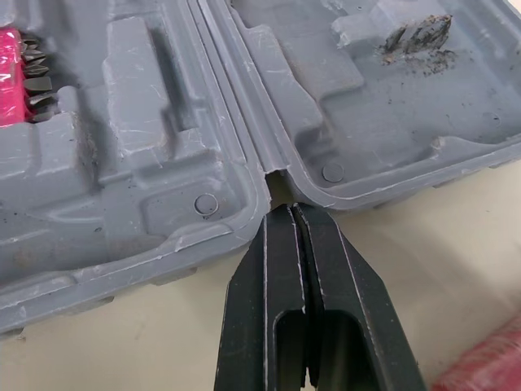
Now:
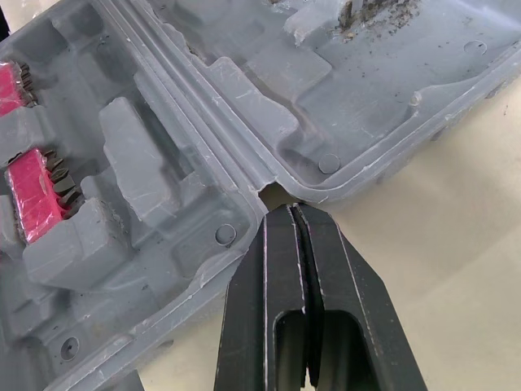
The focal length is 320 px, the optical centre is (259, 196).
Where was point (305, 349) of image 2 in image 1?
on the gripper
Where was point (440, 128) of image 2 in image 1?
moved
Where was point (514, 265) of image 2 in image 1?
out of view
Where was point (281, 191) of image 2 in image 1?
moved
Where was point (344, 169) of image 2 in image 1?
moved
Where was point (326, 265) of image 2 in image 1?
on the gripper
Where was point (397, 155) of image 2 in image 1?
moved
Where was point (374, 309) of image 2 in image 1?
on the gripper
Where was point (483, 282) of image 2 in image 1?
out of view
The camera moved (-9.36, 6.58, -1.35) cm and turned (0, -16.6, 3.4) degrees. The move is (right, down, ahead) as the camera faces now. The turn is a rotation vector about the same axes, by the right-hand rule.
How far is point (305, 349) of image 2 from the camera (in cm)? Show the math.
Match in image 1: it moves with the camera, so can't triangulate
Estimated depth ~ 5.9 cm
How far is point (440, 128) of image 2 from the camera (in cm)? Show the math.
Match in image 1: it moved, so can't triangulate
Estimated depth ~ 9.6 cm
